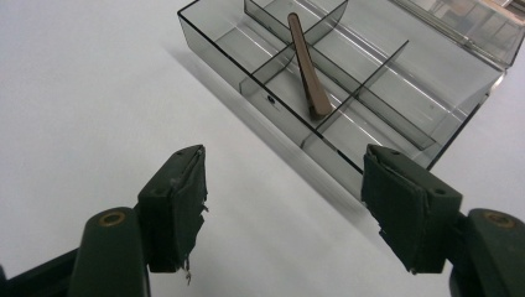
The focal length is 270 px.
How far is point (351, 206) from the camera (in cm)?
17.9
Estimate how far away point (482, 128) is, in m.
0.20
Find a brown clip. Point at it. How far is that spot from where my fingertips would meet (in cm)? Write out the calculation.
Where the fingertips would meet: at (283, 164), depth: about 11.2 cm
Brown clip: at (306, 68), depth: about 19.4 cm
Ahead = object depth - fingertip depth = 19.4 - 11.2 = 8.2 cm
Right of the fingertips: about 2.3 cm
Down from the fingertips: about -6.4 cm
Total distance = sqrt(ahead^2 + right^2 + down^2) = sqrt(8.2^2 + 2.3^2 + (-6.4)^2) = 10.7 cm
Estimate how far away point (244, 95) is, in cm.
19.3
